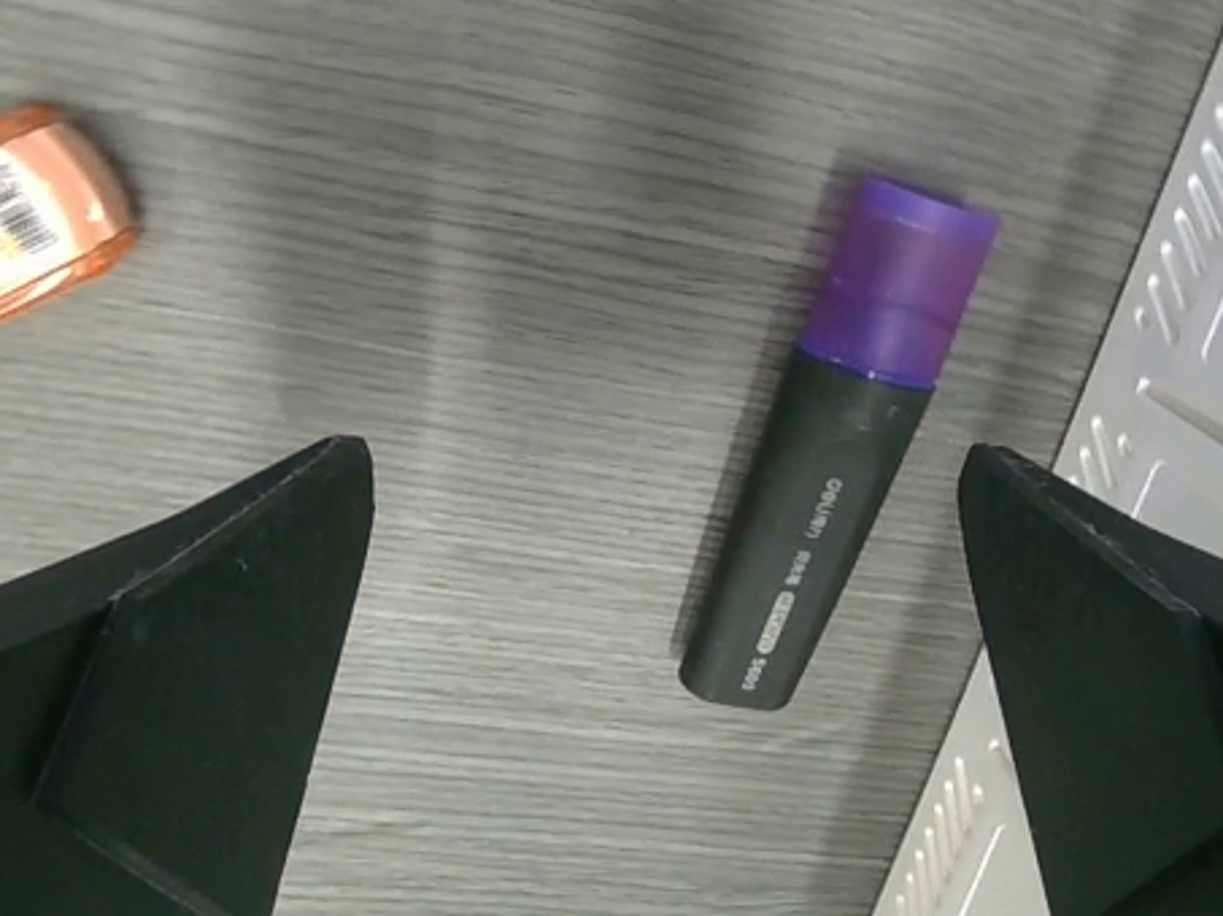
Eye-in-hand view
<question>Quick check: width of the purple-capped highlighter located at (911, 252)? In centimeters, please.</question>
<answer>approx. 2.4 cm</answer>
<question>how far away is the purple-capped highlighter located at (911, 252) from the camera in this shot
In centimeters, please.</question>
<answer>approx. 17.8 cm</answer>
